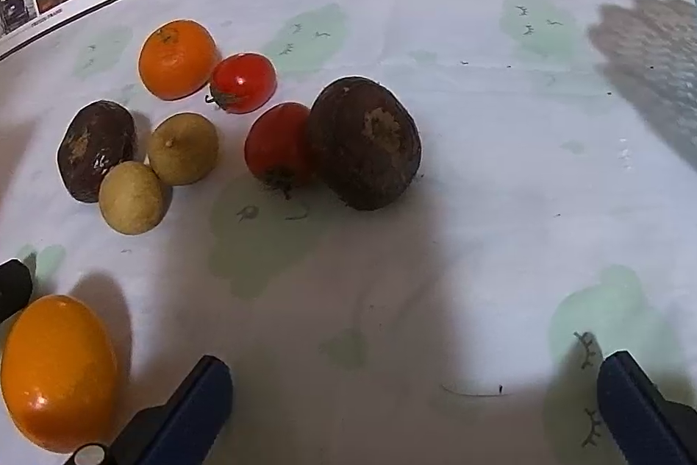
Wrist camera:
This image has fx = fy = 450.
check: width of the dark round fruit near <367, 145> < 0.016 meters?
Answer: No.
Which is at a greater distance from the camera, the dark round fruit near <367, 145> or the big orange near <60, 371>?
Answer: Looking at the dark round fruit near <367, 145> and the big orange near <60, 371>, the one further back is the dark round fruit.
